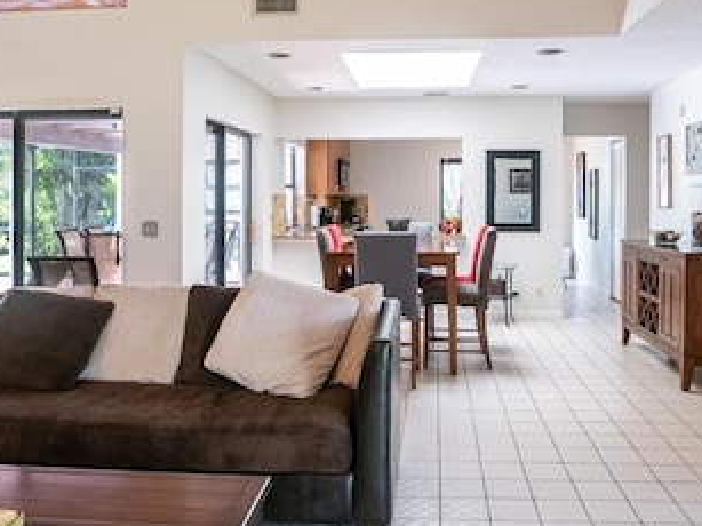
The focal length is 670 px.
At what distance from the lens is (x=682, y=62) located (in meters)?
5.10

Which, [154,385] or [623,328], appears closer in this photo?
[154,385]

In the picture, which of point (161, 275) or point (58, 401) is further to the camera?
point (161, 275)

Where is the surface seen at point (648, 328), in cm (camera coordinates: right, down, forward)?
(231, 49, 517)

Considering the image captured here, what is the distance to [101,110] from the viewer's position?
15.6 ft

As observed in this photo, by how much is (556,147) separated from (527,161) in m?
0.34

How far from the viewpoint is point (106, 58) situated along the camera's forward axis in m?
4.67

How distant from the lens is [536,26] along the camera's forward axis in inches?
168

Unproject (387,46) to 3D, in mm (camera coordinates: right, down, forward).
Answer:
(264, -1536, 4638)

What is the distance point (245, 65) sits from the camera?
214 inches

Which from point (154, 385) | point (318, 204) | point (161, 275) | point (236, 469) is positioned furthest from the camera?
point (318, 204)

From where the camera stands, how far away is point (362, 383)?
8.13 feet

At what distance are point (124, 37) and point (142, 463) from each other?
3174 mm

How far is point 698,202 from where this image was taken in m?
5.44

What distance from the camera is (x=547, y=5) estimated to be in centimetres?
423

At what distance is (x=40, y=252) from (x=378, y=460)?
3.62 meters

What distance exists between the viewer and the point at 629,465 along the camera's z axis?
10.6 feet

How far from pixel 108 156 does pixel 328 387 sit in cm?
296

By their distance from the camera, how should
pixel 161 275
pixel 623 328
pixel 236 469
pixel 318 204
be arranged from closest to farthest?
pixel 236 469 → pixel 161 275 → pixel 623 328 → pixel 318 204

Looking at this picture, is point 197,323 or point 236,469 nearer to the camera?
point 236,469

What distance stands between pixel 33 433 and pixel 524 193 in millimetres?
5516

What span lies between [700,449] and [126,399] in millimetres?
2772

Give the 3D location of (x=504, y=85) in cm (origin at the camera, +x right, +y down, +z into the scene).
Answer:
(148, -171, 628)
